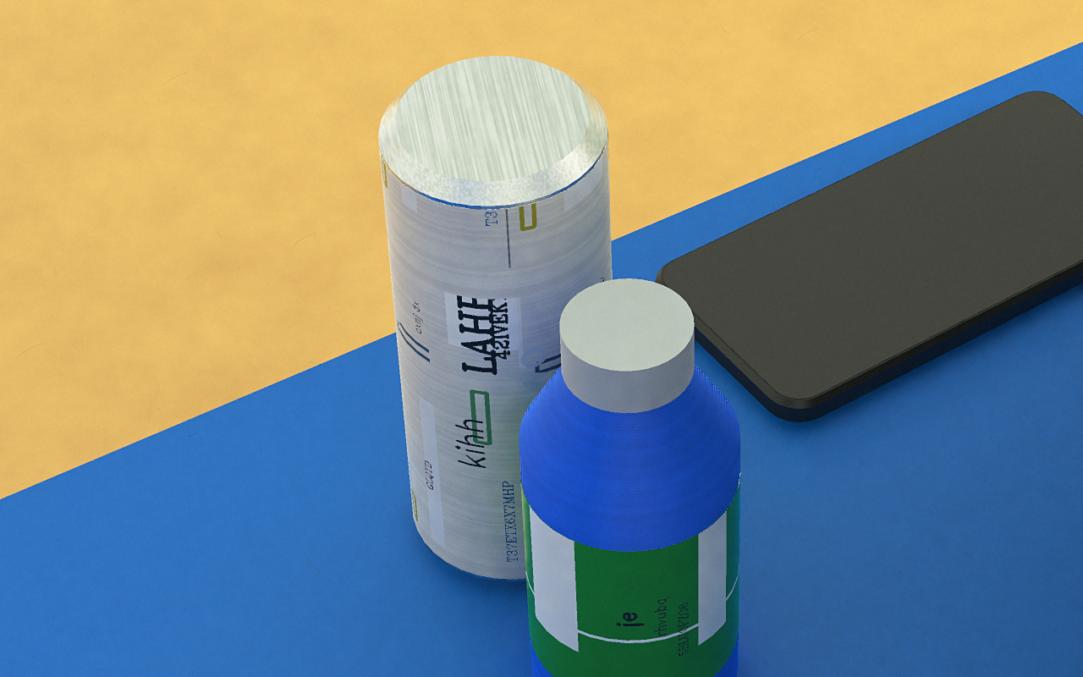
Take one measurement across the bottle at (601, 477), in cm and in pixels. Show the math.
Actual size: about 5.0 cm
Edges: (520, 477), (739, 477)
Apparent size = 739 - 520 = 219 px
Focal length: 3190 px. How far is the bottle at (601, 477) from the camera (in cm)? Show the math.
Distance from the camera = focal length * actual size / apparent size = 3190 * 5.0 / 219 = 72.8 cm
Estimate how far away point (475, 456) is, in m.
0.776
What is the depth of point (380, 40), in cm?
198.2
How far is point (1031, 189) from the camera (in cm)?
90.0
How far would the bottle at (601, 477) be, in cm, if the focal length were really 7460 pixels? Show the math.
Distance from the camera = focal length * actual size / apparent size = 7460 * 5.0 / 219 = 170.3 cm
